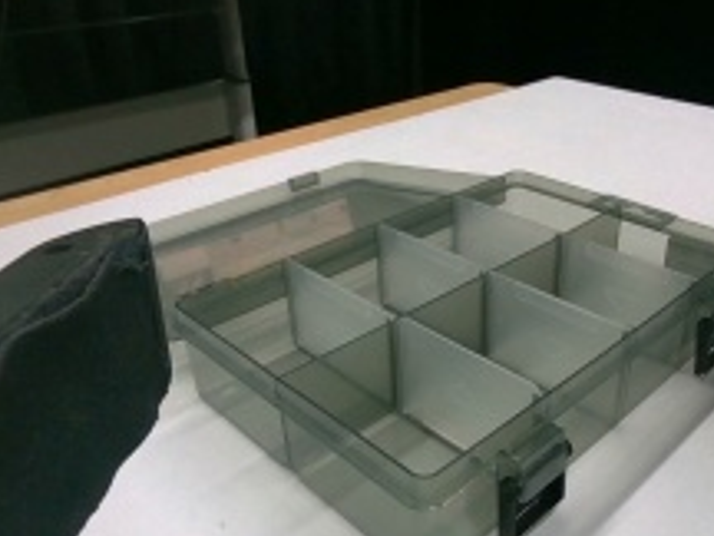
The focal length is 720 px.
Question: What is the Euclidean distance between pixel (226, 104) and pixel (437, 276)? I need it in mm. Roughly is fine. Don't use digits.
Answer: one thousand five hundred seventy-nine millimetres

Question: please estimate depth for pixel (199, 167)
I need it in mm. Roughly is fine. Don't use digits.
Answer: five hundred sixty millimetres

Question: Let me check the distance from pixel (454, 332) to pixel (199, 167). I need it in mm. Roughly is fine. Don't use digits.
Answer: three hundred forty millimetres

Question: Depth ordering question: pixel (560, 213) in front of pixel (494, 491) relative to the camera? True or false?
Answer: false

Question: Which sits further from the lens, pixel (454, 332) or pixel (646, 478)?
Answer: pixel (454, 332)

